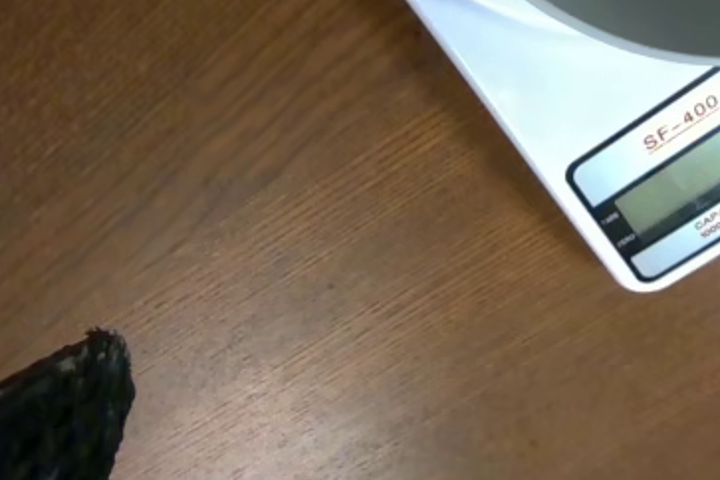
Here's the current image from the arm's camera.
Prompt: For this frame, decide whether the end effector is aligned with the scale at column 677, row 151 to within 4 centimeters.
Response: No

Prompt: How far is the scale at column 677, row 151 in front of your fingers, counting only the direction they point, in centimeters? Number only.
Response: 9.1

